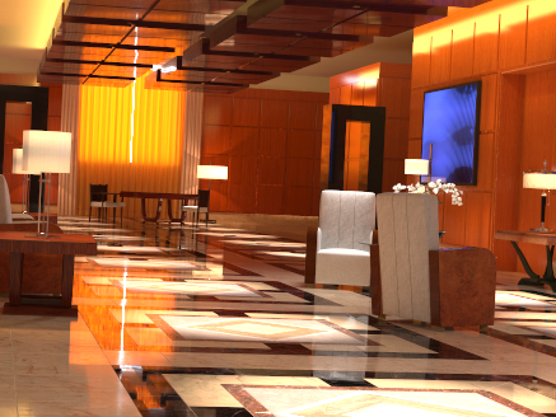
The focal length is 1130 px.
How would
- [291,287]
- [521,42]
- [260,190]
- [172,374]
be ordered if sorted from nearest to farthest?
1. [172,374]
2. [291,287]
3. [521,42]
4. [260,190]

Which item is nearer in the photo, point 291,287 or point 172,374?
point 172,374

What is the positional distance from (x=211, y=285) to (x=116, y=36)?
26.5ft

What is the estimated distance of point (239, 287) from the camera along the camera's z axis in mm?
10694

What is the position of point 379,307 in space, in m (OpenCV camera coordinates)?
(0.75, 0.73, 8.54)

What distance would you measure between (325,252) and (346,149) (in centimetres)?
1288

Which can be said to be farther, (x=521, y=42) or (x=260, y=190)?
(x=260, y=190)

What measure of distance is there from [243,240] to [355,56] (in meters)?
8.12

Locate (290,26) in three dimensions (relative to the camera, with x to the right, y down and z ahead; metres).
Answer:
(0.17, -2.59, 16.09)

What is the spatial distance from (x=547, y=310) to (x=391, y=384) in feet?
15.7

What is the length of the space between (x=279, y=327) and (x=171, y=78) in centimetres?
1726

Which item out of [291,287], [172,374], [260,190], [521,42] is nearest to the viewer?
[172,374]

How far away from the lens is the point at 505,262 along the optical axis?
50.8 feet

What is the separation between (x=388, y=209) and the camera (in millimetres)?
8368

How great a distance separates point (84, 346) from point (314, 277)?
197 inches

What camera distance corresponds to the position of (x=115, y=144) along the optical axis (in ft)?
99.6

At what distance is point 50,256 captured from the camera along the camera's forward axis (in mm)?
8687

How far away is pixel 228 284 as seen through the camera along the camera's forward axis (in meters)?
11.0

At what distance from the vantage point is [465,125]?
16.3 meters

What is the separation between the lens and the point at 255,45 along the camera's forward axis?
18352 millimetres

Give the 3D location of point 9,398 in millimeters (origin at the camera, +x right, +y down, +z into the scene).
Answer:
(-1140, 810, 4719)

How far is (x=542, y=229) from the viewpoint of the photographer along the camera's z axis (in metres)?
12.7

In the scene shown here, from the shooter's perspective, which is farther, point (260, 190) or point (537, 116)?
point (260, 190)
